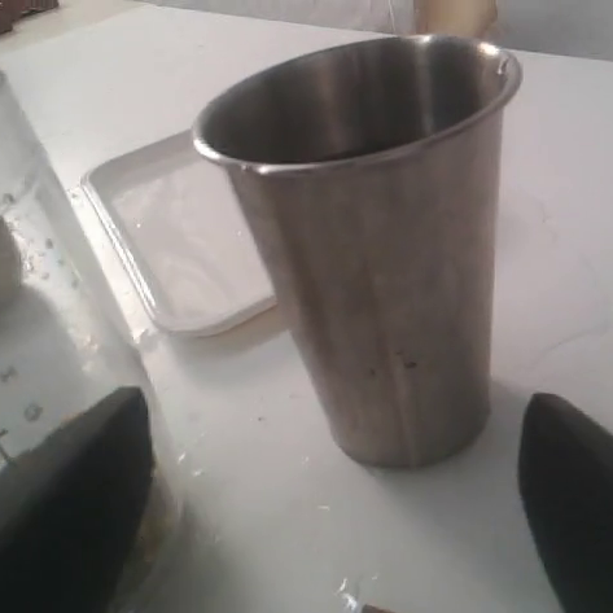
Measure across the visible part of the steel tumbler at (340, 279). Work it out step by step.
True size ≈ 11.8 cm
Edge pixels: (327, 417), (363, 42)
Size in pixels = √((363 − 327)² + (417 − 42)²) = 377 px
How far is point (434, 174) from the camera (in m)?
0.14
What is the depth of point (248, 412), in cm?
25.0
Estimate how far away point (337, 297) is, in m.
0.16
